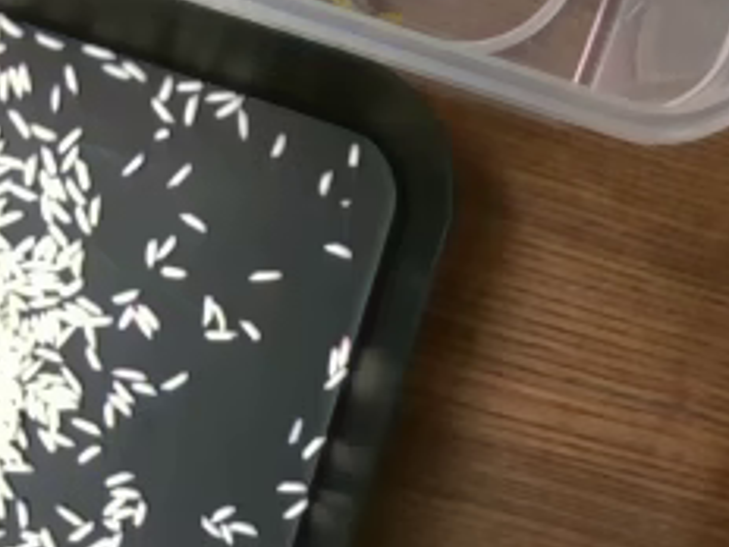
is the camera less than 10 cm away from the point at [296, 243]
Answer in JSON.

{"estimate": false}

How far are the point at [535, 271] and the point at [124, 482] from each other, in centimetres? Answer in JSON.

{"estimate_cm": 10.5}

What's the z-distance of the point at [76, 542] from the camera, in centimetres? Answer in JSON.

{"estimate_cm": 23.7}

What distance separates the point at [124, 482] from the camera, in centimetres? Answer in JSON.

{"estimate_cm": 23.6}

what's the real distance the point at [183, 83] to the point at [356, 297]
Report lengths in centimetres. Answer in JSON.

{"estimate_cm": 5.9}

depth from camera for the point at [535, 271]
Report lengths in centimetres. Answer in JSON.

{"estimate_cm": 23.6}

